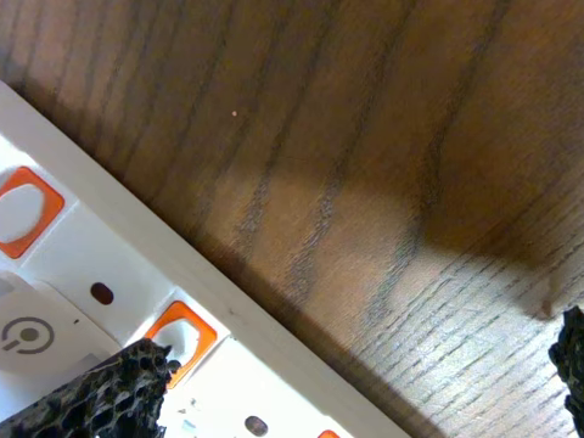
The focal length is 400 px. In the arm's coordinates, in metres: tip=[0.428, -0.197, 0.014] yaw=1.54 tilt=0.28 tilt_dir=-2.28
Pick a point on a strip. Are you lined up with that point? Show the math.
Strip: at (94, 263)
Going straight down, the gripper lands at: (362, 317)
Gap right in the image ≈ -0.069 m
Gap up in the image ≈ 0.019 m
Image right, in the arm's axes = (cos(yaw), sin(yaw)) = (cos(1.54), sin(1.54)) = (0.031, 1.000)
Image up, in the arm's axes = (-sin(yaw), cos(yaw)) = (-1.000, 0.031)
Move = gap right × image right + gap up × image up = -0.069 × (0.031, 1.000) + 0.019 × (-1.000, 0.031) = (-0.021, -0.068) m
Goal = tip + move = (0.428, -0.197) + (-0.021, -0.068) = (0.407, -0.265) m
Distance to move = √((-0.021)² + (-0.068)²) = 0.071 m
Lined up (within 0.02 m)? 0.071 ≥ 0.02, so no
